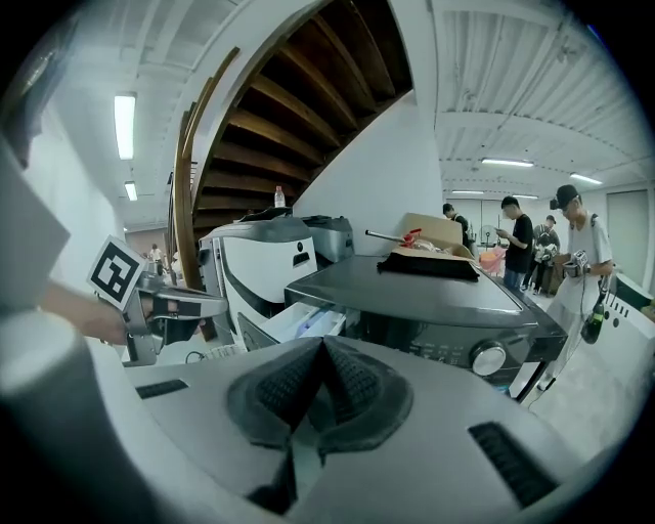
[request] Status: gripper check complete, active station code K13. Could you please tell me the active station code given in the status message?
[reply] The active station code is K13.
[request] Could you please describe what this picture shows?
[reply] A fisheye view from a gripper shows an indoor room with a front-loading appliance, a white unit with an open drawer, a wooden staircase and several people standing in the background.
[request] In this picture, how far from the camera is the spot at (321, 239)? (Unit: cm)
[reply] 131.8
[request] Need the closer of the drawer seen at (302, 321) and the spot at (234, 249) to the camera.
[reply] drawer seen at (302, 321)
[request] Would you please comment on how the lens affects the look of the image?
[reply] The wide fisheye lens bends the scene and leaves the corners dark.
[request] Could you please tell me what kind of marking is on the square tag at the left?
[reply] A black-and-white fiducial marker pattern
